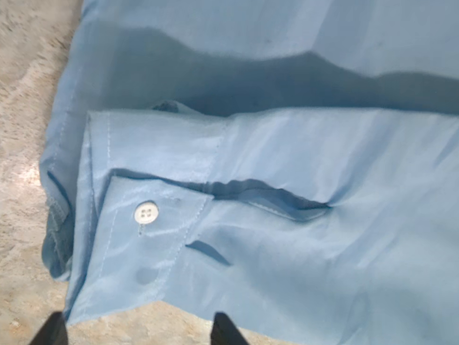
What is the depth value of the buttoned cuff at pixel x=144, y=212?
=> 14.0 cm.
What is the depth value of point x=296, y=215?
=> 18.1 cm.
What is the depth value of point x=277, y=181?
=> 17.1 cm.
What is the depth value of point x=54, y=19?
=> 11.8 cm.
What is the depth value of point x=212, y=300?
=> 19.1 cm.
What is the depth value of point x=221, y=65?
=> 15.1 cm.
